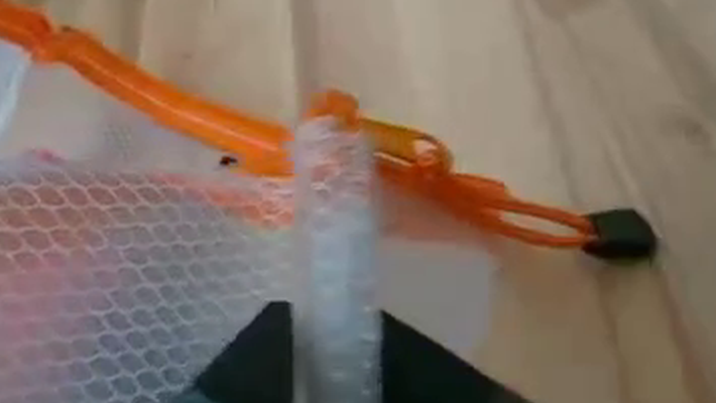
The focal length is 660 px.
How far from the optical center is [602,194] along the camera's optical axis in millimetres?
175

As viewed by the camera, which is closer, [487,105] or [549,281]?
[549,281]

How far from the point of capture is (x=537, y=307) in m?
0.17

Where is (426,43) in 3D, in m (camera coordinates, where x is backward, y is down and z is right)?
(-0.236, -0.056, 0.023)

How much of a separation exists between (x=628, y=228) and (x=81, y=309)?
12.6 cm

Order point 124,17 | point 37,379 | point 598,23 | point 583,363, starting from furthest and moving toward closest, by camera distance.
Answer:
point 124,17, point 598,23, point 583,363, point 37,379

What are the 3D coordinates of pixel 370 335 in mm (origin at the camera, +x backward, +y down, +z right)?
(-94, 19, 1)

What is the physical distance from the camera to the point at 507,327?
165 millimetres

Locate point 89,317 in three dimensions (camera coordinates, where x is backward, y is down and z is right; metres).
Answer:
(-0.104, 0.020, -0.045)

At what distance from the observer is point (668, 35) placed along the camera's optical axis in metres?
0.19

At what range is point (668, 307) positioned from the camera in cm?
15.3

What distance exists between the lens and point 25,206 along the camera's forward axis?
10.4 cm

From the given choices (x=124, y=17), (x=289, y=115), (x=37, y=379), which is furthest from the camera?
(x=124, y=17)

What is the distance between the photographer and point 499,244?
0.18 m

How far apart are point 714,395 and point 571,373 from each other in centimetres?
2.7

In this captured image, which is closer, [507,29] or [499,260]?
[499,260]

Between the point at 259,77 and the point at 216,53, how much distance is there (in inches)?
1.50

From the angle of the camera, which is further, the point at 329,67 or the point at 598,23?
the point at 329,67

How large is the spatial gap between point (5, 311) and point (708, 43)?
183 mm

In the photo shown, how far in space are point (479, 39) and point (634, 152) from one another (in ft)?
0.23

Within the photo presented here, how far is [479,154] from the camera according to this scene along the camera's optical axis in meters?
0.20

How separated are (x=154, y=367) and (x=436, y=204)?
10.1cm

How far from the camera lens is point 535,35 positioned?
0.22 m
